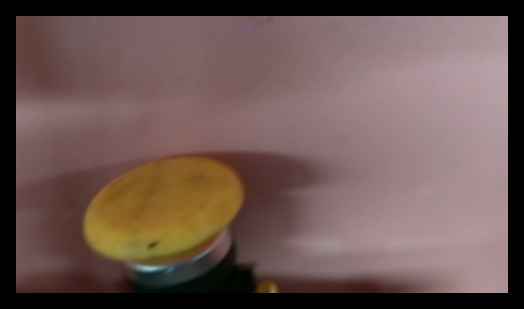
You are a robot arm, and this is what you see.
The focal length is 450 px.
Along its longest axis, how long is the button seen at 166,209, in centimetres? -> 4.2 centimetres
